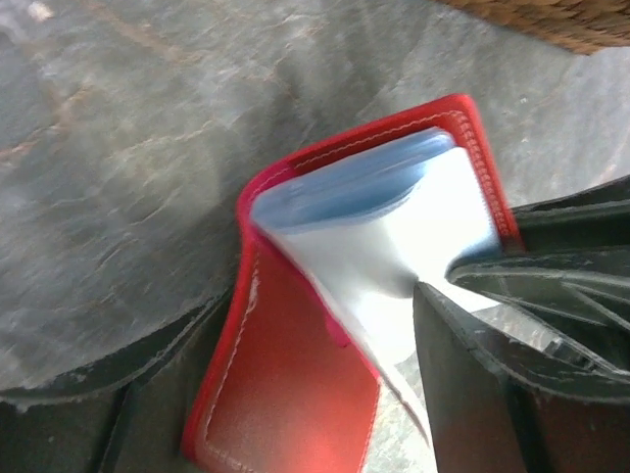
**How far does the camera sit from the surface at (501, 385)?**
Estimated at 71 mm.

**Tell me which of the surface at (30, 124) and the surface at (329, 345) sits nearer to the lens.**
The surface at (30, 124) is the nearer one.

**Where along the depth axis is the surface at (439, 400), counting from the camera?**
The camera is 111 mm from the surface at (439, 400).

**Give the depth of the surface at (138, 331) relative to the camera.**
Depth: 135 mm.

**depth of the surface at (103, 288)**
126 mm, roughly.

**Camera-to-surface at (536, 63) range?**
I'd say 247 mm.

